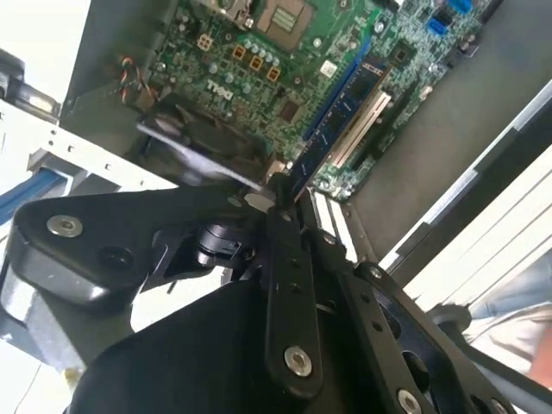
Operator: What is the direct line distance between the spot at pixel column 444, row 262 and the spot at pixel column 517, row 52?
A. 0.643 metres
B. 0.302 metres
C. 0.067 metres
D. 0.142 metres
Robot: B.
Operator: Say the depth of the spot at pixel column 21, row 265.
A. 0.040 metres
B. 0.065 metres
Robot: B.
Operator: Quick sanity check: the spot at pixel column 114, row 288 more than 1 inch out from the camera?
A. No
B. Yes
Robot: B.
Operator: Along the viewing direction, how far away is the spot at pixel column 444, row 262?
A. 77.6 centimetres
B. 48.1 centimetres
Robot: B.
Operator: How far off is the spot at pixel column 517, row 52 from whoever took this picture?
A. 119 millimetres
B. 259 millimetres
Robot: B.
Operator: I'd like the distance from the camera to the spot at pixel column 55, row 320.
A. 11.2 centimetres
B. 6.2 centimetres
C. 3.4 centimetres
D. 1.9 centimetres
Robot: B.
